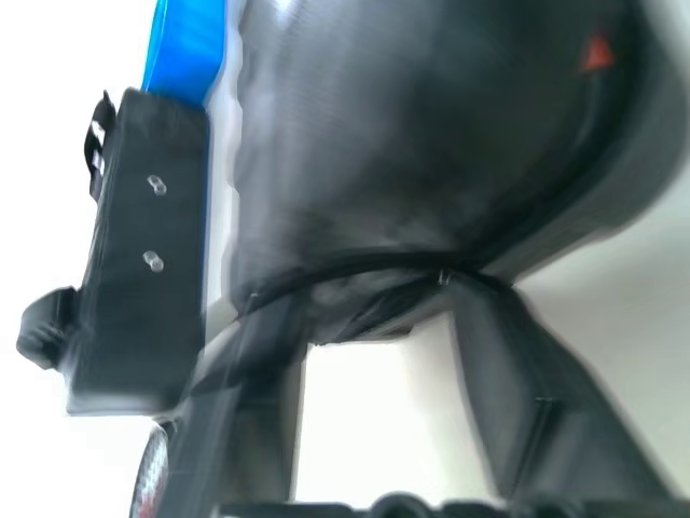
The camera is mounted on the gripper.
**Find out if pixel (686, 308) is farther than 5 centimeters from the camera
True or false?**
true

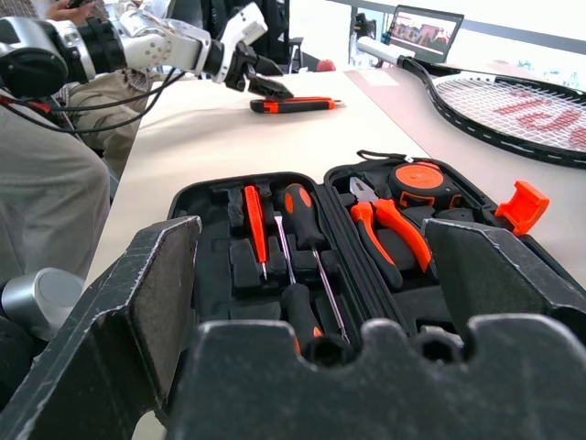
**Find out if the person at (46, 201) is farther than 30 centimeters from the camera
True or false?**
true

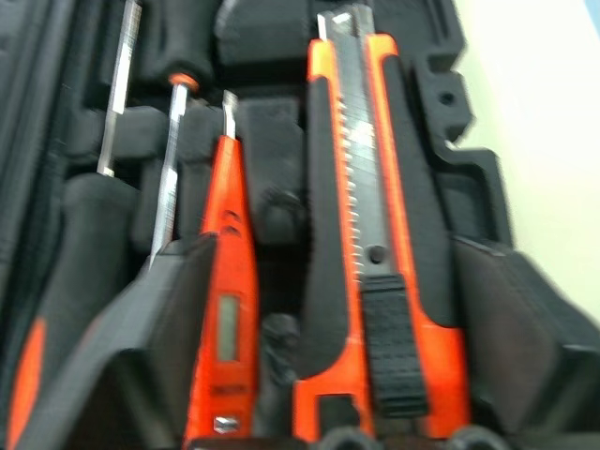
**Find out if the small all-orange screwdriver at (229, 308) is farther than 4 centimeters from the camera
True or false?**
true

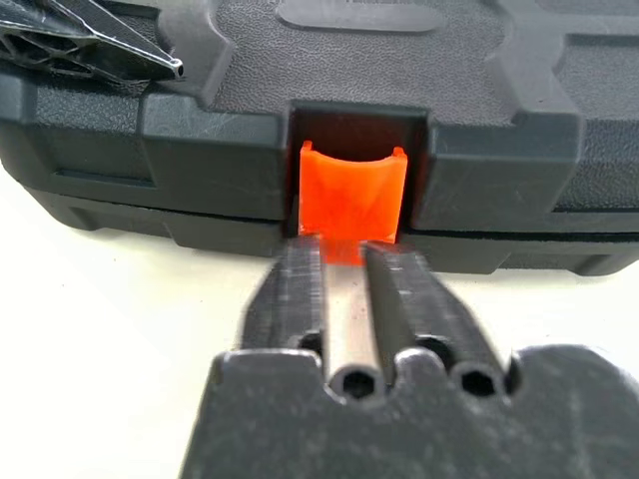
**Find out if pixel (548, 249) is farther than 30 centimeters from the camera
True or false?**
false

